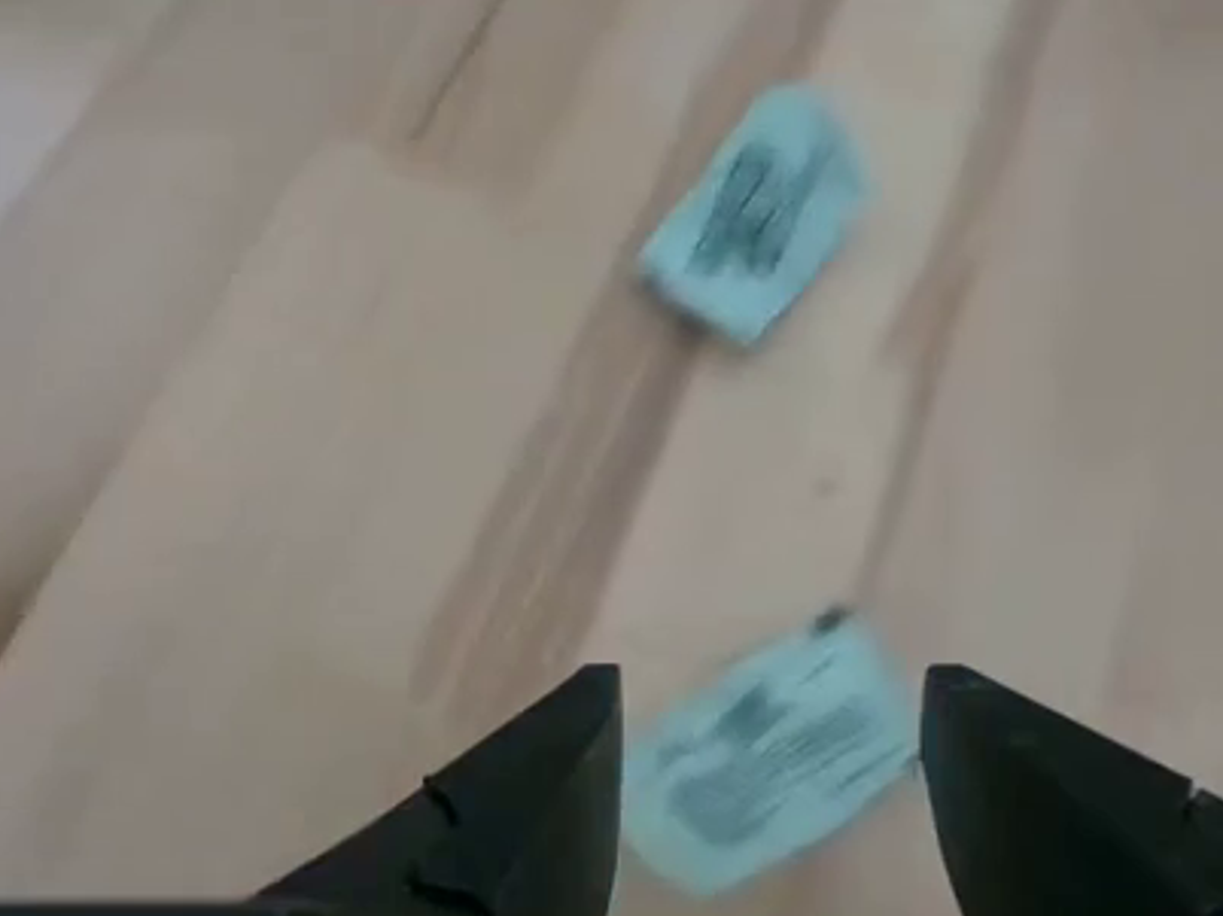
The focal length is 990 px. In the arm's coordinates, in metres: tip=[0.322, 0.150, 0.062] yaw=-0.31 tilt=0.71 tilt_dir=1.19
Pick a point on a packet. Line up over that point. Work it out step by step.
Packet: pixel (756, 765)
Spot straight below the gripper: (714, 769)
Gap right in the image: about 0.007 m
Gap up in the image: about 0.001 m
Image right, in the arm's axes = (cos(yaw), sin(yaw)) = (cos(-0.31), sin(-0.31)) = (0.952, -0.305)
Image up, in the arm's axes = (-sin(yaw), cos(yaw)) = (0.305, 0.952)
Move = gap right * image right + gap up * image up = 0.007 * (0.952, -0.305) + 0.001 * (0.305, 0.952) = (0.007, -0.001) m
Target = tip + move = (0.322, 0.150) + (0.007, -0.001) = (0.329, 0.149) m
Length of the move = sqrt(0.007^2 + (-0.001)^2) = 0.007 m
Lined up to begin with (within 0.02 m)? 0.007 < 0.02, so yes
